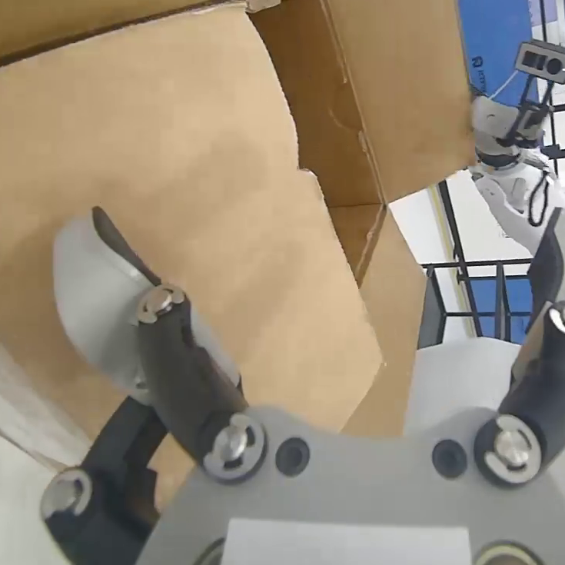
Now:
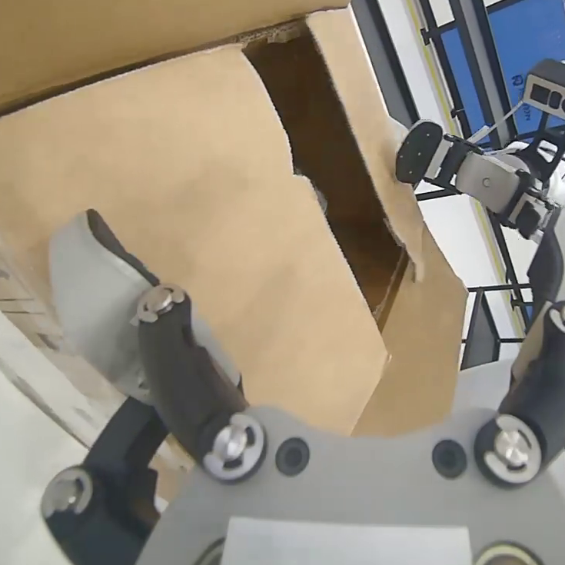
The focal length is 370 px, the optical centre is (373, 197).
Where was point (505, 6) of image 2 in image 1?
out of view
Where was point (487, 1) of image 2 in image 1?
out of view
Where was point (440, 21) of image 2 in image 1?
out of view
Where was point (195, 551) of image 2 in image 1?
on the gripper
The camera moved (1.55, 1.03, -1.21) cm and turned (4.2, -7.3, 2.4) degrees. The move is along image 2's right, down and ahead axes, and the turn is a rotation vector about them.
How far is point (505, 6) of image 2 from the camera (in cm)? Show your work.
In image 1: out of view, so can't triangulate
Estimated depth ≈ 266.5 cm
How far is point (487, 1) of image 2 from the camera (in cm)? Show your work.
In image 1: out of view, so can't triangulate
Estimated depth ≈ 271.3 cm
